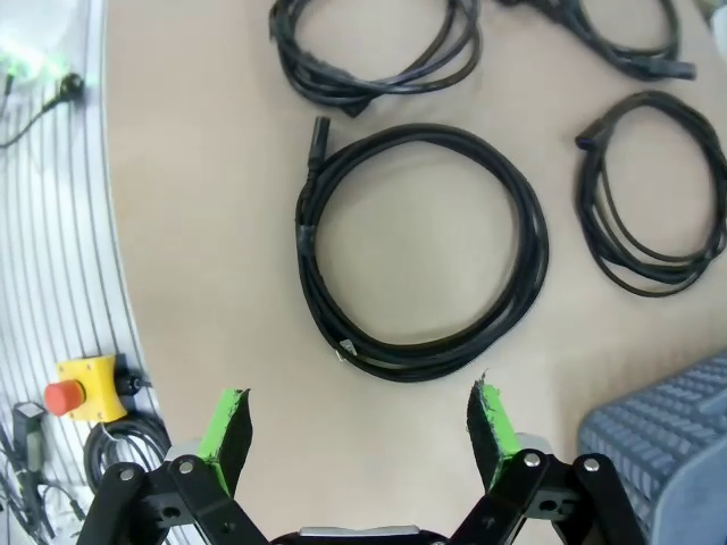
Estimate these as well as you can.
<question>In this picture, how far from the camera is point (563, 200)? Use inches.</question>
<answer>Approx. 10.5 in.</answer>
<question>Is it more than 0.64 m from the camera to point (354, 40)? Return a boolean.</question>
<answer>False</answer>
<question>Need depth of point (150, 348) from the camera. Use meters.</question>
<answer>Approx. 0.283 m.</answer>
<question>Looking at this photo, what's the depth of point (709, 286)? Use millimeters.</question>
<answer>Approx. 258 mm.</answer>
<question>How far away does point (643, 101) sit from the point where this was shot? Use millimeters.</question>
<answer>Approx. 249 mm.</answer>
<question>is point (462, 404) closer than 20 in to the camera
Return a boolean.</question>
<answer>True</answer>
